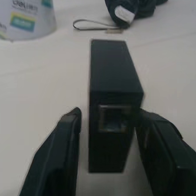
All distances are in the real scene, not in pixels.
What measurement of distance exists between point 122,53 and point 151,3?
10.26 inches

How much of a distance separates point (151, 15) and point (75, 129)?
13.65 inches

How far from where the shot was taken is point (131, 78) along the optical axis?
7.8 centimetres

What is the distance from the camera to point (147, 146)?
0.08 meters

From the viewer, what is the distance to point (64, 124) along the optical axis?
0.261ft

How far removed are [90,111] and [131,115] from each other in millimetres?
18

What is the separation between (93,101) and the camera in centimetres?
7.3

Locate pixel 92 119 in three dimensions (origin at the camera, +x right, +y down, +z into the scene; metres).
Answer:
(-0.002, 0.010, 0.076)

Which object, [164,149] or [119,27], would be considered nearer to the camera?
[164,149]

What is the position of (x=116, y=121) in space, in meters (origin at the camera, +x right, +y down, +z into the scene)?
(0.008, 0.011, 0.076)

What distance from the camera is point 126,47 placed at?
0.10 m

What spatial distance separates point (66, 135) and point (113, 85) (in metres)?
0.03

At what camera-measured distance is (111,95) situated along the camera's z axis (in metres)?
0.07

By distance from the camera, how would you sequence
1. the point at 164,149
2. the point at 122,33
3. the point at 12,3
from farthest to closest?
the point at 122,33, the point at 12,3, the point at 164,149

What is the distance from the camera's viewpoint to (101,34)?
26.9 centimetres

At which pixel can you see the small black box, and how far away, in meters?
[113,82], 0.076 meters

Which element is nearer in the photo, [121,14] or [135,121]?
[135,121]

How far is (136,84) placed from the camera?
0.07m
